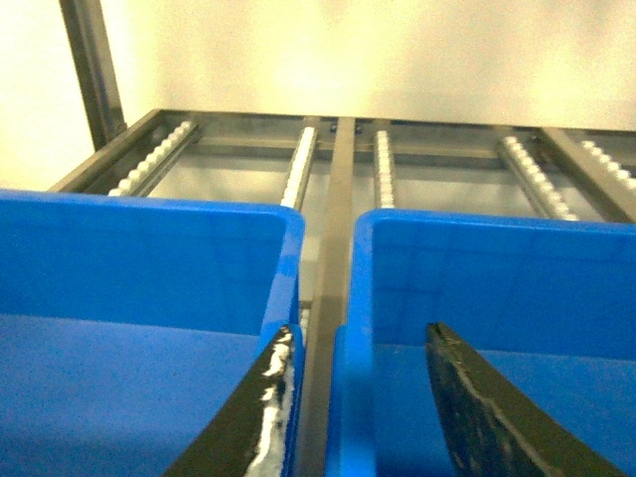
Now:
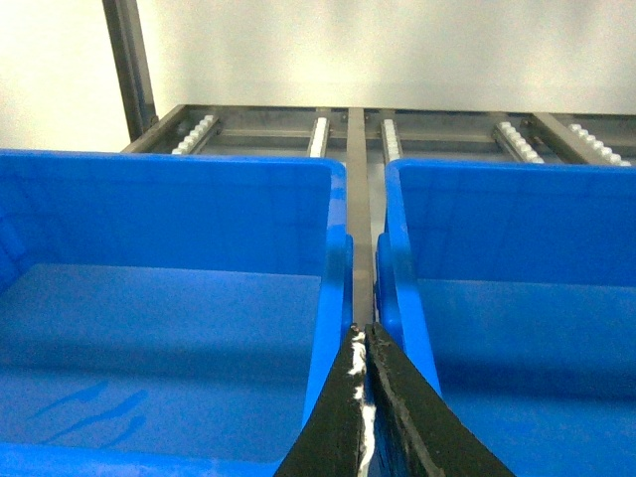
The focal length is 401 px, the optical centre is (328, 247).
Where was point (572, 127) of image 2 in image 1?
[584, 145]
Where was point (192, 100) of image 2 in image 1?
[168, 104]
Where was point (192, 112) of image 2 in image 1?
[168, 118]
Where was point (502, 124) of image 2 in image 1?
[507, 139]
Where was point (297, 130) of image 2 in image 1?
[282, 140]
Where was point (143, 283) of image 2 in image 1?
[68, 341]
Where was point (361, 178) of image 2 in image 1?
[344, 205]
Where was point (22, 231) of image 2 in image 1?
out of view
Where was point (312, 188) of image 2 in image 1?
[265, 242]
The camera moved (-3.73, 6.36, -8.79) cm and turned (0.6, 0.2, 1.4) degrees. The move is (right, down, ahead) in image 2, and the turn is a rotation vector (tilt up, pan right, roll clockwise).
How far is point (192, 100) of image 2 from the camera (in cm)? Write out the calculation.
Same point in image 1: (168, 104)
Lens distortion: small
With the camera's turn undone = (168, 104) rotated by (-0.6, -0.2, -1.4) degrees = (164, 112)
Parallax in x = 164 − 192 = -28 px
Pixels from centre = 164 − 328 = -164 px
Depth = (focal length × move right − pixels from centre × move ahead) / parallax = (401 × (-3.73) − (-164) × (-8.79)) / (-28) = (-1495.73 − 1441.56) / (-28) = -2937.29 / (-28) = 104.9 cm
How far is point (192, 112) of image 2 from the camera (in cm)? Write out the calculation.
Same point in image 1: (168, 118)
Lens distortion: small
With the camera's turn undone = (168, 118) rotated by (-0.6, -0.2, -1.4) degrees = (164, 126)
Parallax in x = 164 − 192 = -28 px
Pixels from centre = 164 − 328 = -164 px
Depth = (focal length × move right − pixels from centre × move ahead) / parallax = (401 × (-3.73) − (-164) × (-8.79)) / (-28) = (-1495.73 − 1441.56) / (-28) = -2937.29 / (-28) = 104.9 cm
